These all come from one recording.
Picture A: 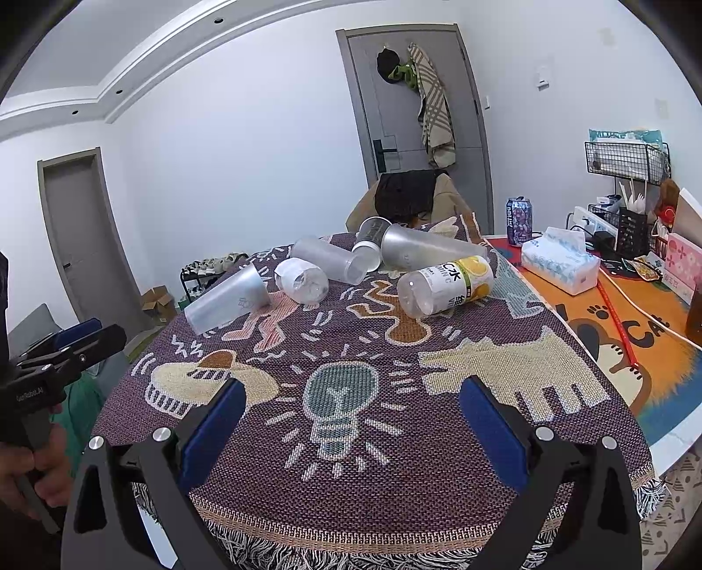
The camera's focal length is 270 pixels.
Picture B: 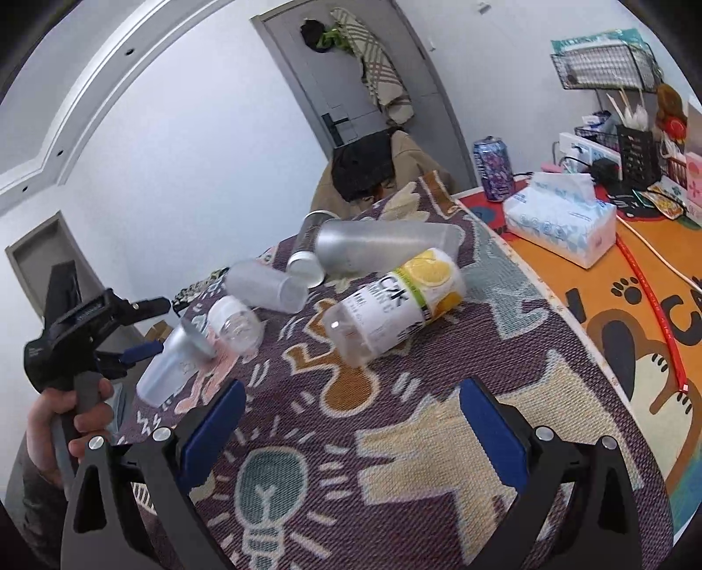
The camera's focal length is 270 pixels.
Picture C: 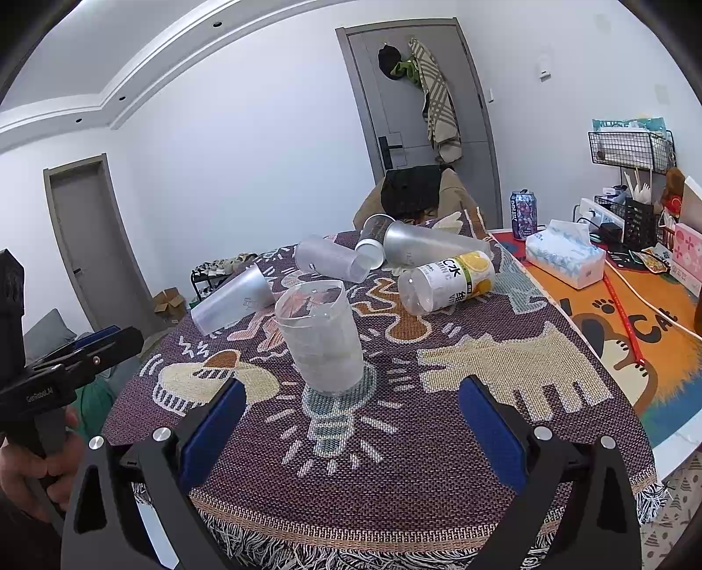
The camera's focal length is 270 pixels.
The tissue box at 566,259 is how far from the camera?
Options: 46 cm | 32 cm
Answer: 32 cm
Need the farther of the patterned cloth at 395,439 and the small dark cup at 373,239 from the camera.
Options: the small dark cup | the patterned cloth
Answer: the small dark cup
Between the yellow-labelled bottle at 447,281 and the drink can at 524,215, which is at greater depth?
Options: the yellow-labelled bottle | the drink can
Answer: the drink can
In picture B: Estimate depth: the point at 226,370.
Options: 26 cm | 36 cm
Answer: 36 cm
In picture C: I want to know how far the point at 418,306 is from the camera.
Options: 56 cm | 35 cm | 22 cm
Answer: 35 cm
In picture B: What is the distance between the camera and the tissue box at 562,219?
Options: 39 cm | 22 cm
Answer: 22 cm
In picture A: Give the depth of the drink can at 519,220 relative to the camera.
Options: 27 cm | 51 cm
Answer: 51 cm
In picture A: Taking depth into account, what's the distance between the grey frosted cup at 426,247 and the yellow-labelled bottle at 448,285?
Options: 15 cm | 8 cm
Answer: 15 cm
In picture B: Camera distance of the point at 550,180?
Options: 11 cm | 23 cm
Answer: 23 cm
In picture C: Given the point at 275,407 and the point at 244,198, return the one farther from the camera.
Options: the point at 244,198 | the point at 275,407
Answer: the point at 244,198
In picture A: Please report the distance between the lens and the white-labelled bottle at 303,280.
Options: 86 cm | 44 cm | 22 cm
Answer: 44 cm
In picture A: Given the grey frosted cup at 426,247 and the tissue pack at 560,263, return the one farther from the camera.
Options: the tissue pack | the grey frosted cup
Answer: the grey frosted cup
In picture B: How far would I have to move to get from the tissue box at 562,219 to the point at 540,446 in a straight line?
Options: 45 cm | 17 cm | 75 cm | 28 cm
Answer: 28 cm
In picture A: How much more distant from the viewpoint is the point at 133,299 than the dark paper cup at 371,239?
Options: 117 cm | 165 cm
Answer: 165 cm
